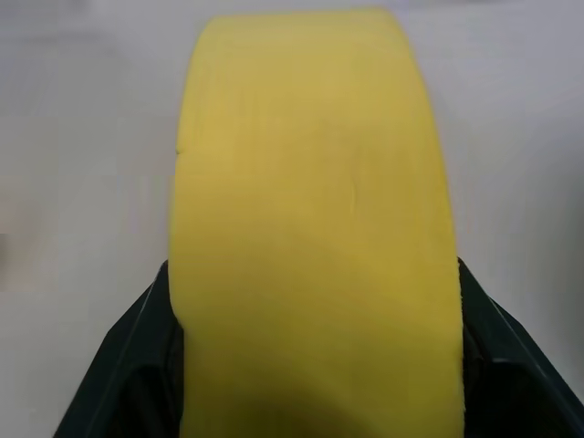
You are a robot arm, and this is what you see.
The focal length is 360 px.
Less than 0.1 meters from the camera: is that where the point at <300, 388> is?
Yes
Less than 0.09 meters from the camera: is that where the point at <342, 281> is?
Yes
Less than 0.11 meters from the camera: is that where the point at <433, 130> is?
Yes
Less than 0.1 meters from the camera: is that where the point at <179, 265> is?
Yes
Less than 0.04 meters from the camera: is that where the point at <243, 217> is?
No
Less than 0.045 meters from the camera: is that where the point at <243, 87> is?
No
